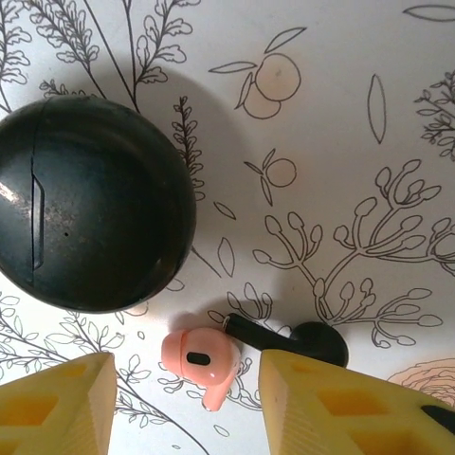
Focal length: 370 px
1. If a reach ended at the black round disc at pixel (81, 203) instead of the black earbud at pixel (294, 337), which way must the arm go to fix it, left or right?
right
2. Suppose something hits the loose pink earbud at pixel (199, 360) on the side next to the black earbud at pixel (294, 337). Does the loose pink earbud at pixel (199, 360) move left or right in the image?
left
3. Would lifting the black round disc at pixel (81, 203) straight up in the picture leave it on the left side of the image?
yes
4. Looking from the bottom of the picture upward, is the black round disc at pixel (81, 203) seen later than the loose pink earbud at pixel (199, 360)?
yes
